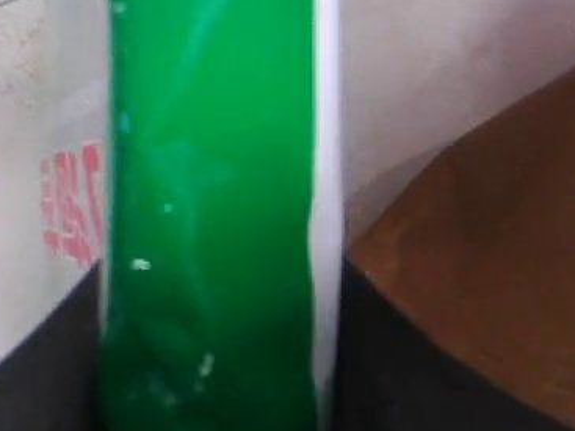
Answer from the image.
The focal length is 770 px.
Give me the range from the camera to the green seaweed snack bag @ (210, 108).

7.8 cm

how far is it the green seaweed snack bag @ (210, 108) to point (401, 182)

17.1 cm

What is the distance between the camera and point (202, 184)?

7.9 cm

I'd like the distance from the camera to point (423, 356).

8.8 cm

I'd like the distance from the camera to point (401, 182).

24.3 cm

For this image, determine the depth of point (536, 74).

25.5 cm

